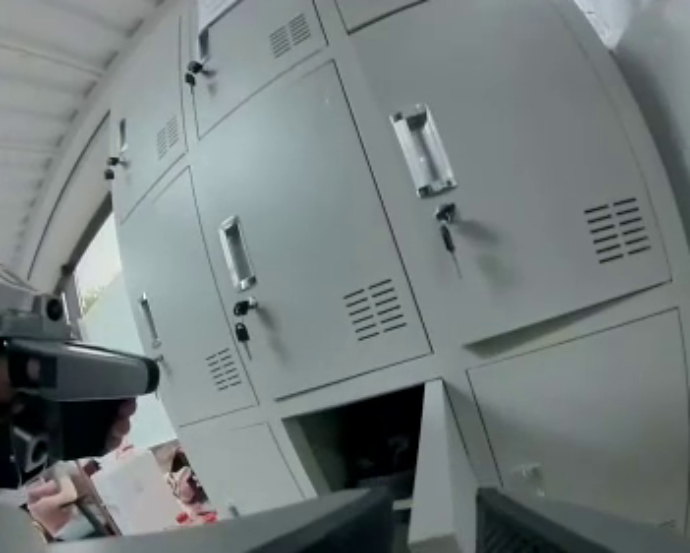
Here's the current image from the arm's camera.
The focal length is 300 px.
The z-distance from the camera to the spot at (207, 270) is 19.5 inches.
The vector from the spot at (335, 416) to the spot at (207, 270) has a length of 12.7 inches.
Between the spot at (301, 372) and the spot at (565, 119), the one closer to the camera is the spot at (565, 119).
